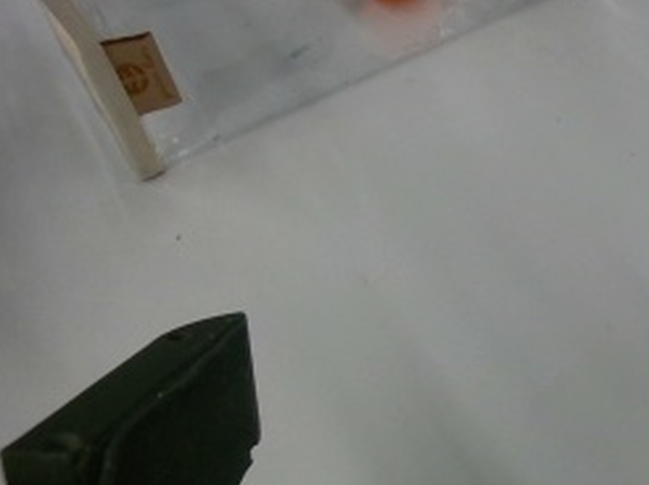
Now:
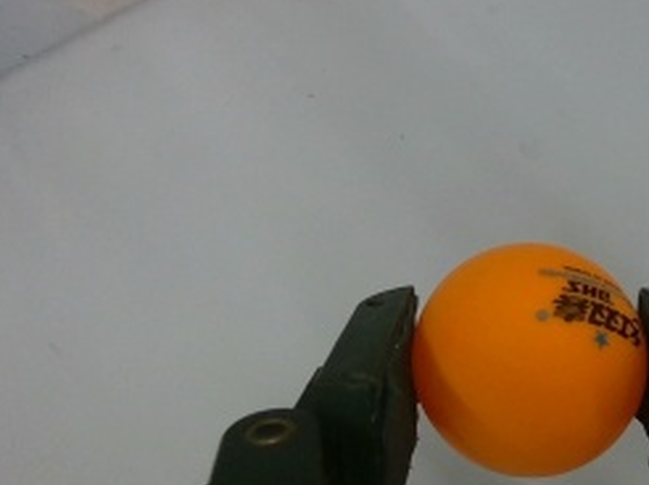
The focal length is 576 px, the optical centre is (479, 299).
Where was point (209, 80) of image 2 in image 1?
[480, 105]
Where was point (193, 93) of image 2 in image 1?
[468, 113]
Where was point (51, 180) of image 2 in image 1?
[363, 165]
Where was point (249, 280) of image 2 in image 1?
[516, 247]
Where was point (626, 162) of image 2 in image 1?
out of view
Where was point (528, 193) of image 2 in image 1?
out of view
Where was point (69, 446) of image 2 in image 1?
[379, 354]
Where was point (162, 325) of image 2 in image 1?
[449, 273]
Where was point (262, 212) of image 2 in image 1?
[525, 199]
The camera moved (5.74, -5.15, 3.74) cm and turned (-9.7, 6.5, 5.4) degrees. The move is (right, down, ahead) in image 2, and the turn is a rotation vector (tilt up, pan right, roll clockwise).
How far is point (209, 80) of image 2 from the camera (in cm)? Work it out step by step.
In image 1: (480, 105)
Lens distortion: small
With the camera's turn undone = (480, 105) rotated by (9.7, -6.5, -5.4) degrees = (387, -9)
Parallax in x = 387 - 209 = 178 px
Pixels from centre = 387 - 479 = -92 px
Depth = (focal length * move right - pixels from centre * move ahead) / parallax = (576 * 5.74 - (-92) * 3.74) / 178 = (3306.24 - (-344.08)) / 178 = 3650.32 / 178 = 20.5 cm
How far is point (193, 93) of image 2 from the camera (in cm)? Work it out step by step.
In image 1: (468, 113)
Lens distortion: small
With the camera's turn undone = (468, 113) rotated by (9.7, -6.5, -5.4) degrees = (375, 1)
Parallax in x = 375 - 193 = 182 px
Pixels from centre = 375 - 479 = -104 px
Depth = (focal length * move right - pixels from centre * move ahead) / parallax = (576 * 5.74 - (-104) * 3.74) / 182 = (3306.24 - (-388.96)) / 182 = 3695.2 / 182 = 20.3 cm
